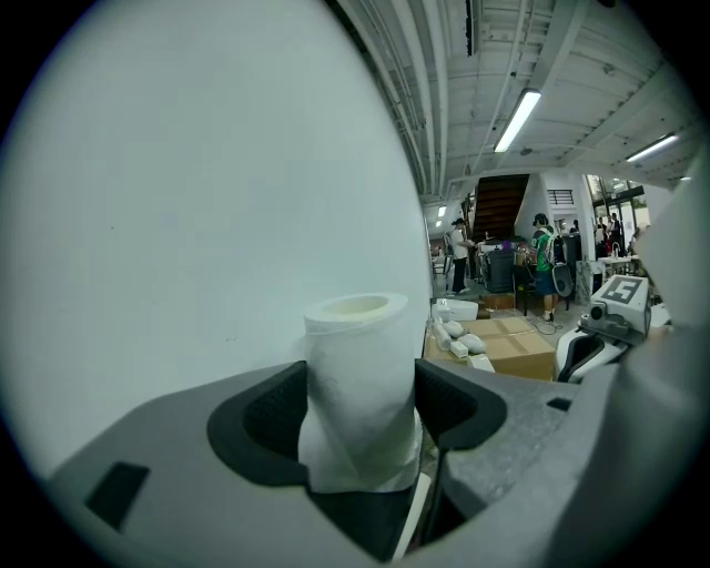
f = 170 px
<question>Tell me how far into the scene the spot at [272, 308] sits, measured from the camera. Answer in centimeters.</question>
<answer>11</answer>
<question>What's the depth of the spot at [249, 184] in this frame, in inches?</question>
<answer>4</answer>
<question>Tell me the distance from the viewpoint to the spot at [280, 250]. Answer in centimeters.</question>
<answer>12</answer>
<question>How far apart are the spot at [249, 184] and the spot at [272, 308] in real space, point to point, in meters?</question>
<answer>0.09</answer>
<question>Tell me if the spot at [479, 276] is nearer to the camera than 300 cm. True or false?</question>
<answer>false</answer>
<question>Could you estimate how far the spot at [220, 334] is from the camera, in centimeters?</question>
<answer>7</answer>
